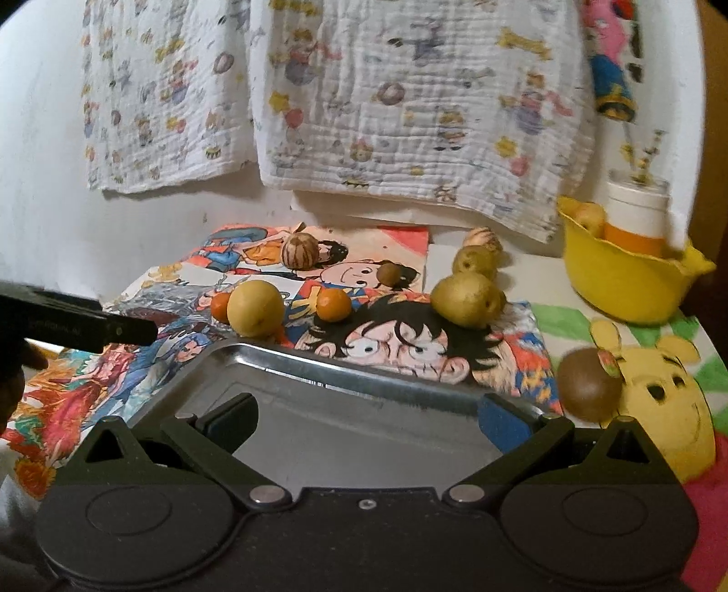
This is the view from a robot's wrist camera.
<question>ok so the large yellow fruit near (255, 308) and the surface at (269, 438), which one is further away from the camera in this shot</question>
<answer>the large yellow fruit near (255, 308)</answer>
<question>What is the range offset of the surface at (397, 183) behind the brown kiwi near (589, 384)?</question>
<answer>0.238 meters</answer>
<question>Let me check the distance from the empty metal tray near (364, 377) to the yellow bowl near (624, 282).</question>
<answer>0.282 meters</answer>
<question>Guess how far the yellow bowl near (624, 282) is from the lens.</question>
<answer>0.280 meters</answer>
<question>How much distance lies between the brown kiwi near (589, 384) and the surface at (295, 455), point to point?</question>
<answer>0.213 meters</answer>
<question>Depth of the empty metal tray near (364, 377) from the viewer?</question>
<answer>0.259 meters</answer>
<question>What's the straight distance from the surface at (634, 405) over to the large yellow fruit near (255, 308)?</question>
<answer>0.353 meters</answer>
